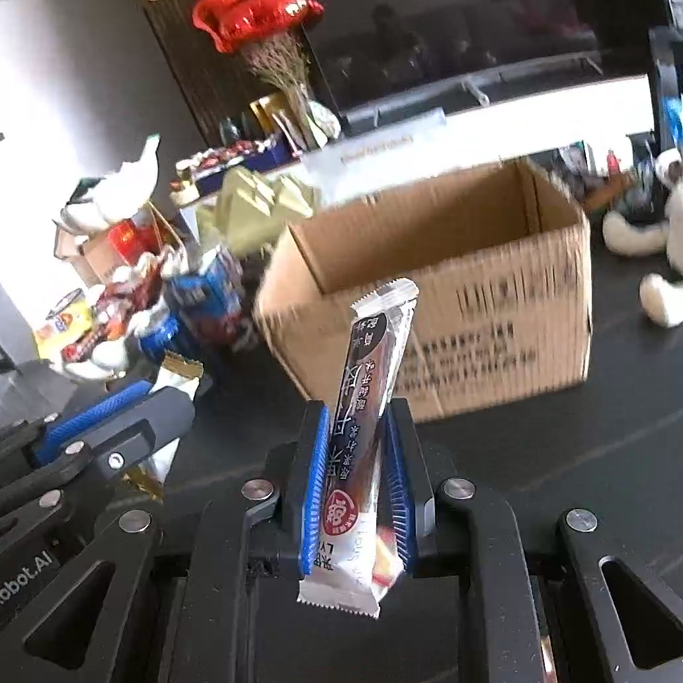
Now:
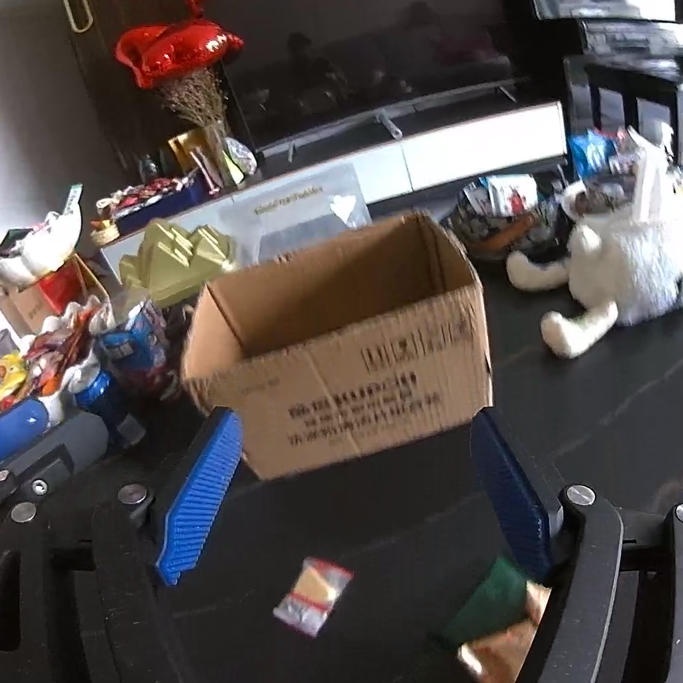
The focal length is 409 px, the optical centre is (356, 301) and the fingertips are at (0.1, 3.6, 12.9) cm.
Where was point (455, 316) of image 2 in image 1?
[560, 259]
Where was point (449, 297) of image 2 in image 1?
[556, 236]
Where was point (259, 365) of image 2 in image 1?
[342, 301]
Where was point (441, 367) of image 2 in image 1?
[542, 318]
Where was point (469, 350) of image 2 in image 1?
[572, 300]
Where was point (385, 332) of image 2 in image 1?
[485, 272]
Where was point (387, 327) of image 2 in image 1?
[488, 266]
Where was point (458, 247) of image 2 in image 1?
[561, 190]
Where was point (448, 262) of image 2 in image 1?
[550, 206]
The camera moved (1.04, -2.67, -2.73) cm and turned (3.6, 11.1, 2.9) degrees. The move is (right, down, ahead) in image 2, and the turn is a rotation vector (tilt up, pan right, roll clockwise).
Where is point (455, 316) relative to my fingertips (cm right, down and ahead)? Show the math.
Match in image 1: (560, 259)
Lens distortion: too large to triangulate
Depth by eye: about 27.9 cm
Right of the camera: about 6.9 cm
Down from the camera: about 1.1 cm
Offset = (right, down, depth) - fingertips = (6.9, 1.1, 27.9) - (0.1, 3.6, 12.9) = (6.8, -2.5, 15.0) cm
Between the fingers? no
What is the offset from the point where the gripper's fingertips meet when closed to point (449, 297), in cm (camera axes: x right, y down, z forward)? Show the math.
Match in image 1: (556, 236)
Lens distortion: too large to triangulate
Depth by eye: about 27.1 cm
Right of the camera = (x - centre x) * depth / focal length = (449 - 356) * 27.1 / 409 = 6.2 cm
Down from the camera = (y - centre y) * depth / focal length = (297 - 301) * 27.1 / 409 = -0.3 cm
Offset = (right, down, depth) - fingertips = (6.2, -0.3, 27.1) - (0.1, 3.6, 12.9) = (6.1, -3.9, 14.2) cm
Between the fingers? no
